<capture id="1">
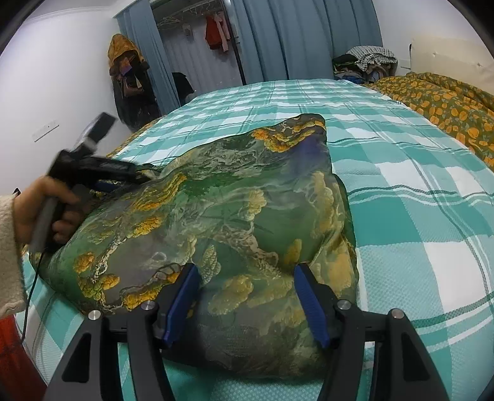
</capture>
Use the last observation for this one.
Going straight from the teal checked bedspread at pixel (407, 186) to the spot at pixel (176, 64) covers 3.84 meters.
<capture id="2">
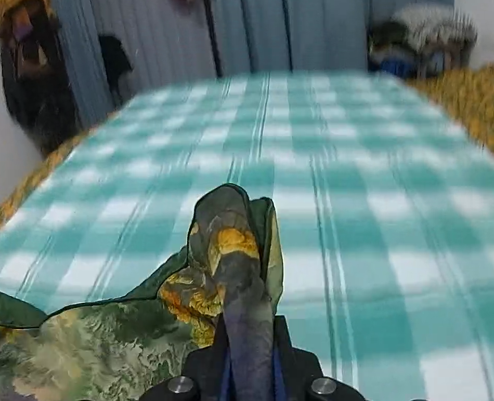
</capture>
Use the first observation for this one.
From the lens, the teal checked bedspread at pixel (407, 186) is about 0.20 meters away.
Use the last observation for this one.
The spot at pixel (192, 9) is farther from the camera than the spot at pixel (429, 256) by 2.36 meters.
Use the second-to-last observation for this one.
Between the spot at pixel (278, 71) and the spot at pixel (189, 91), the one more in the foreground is the spot at pixel (278, 71).
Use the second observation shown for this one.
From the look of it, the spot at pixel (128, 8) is 2.82 meters from the camera.
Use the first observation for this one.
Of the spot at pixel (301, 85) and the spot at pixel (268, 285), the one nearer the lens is the spot at pixel (268, 285).
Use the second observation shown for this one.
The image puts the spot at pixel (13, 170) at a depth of 2.16 meters.
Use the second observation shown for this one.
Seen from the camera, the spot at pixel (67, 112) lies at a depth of 2.41 meters.
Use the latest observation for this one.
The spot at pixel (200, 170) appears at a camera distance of 0.71 meters.
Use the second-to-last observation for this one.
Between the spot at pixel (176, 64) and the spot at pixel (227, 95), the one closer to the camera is the spot at pixel (227, 95).
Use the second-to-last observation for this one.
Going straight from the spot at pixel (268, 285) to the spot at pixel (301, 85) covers 1.30 meters.
